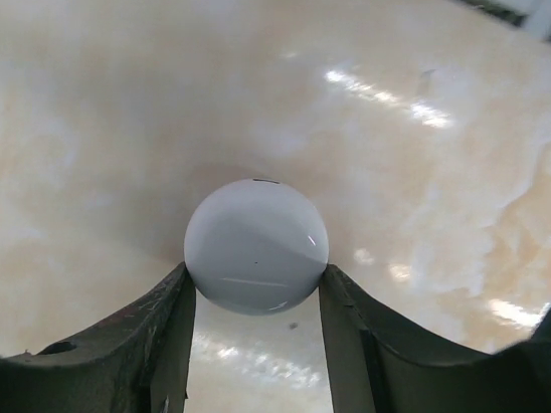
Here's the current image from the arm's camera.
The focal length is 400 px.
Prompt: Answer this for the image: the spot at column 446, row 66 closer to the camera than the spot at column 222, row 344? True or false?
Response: True.

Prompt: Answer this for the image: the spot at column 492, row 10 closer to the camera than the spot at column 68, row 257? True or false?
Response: True.

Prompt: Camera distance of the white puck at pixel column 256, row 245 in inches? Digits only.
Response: 5.1

